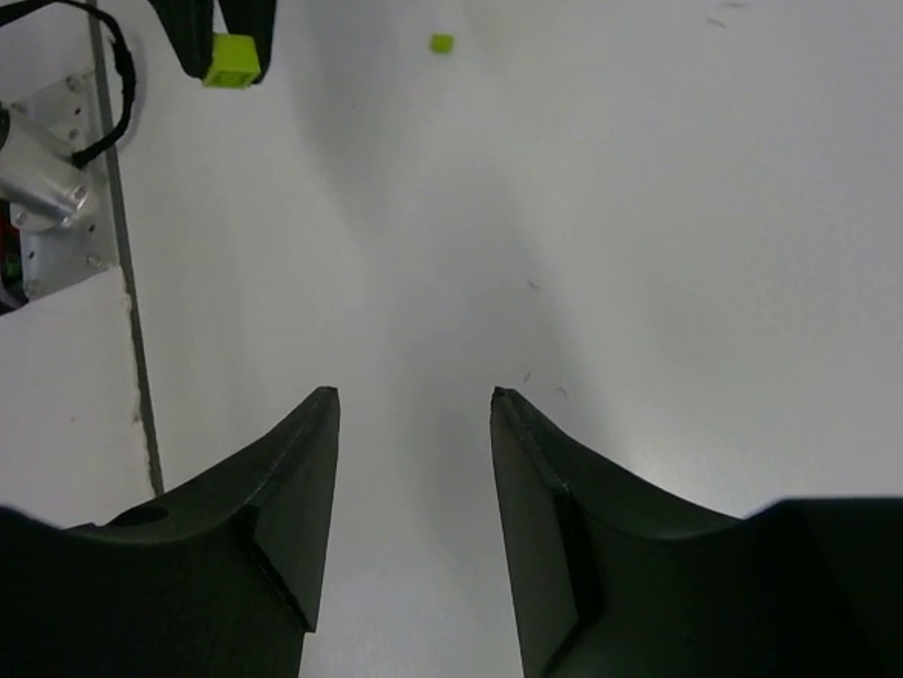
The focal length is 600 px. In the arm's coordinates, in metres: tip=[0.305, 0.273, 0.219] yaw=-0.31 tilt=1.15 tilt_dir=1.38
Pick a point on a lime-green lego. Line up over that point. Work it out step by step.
Lime-green lego: at (234, 69)
Spot straight below the gripper: (517, 454)
Error right in the picture ≈ -0.066 m
Error up in the picture ≈ 0.120 m
Picture right, in the arm's axes = (cos(yaw), sin(yaw)) = (cos(-0.31), sin(-0.31)) = (0.952, -0.305)
Picture up, in the arm's axes = (-sin(yaw), cos(yaw)) = (0.305, 0.952)
Move = error right × picture right + error up × picture up = -0.066 × (0.952, -0.305) + 0.120 × (0.305, 0.952) = (-0.026, 0.134) m
Goal = tip + move = (0.305, 0.273) + (-0.026, 0.134) = (0.279, 0.407) m
Length of the move = √((-0.026)² + 0.134²) = 0.136 m
Lined up before moving (within 0.02 m)? 0.136 ≥ 0.02, so no
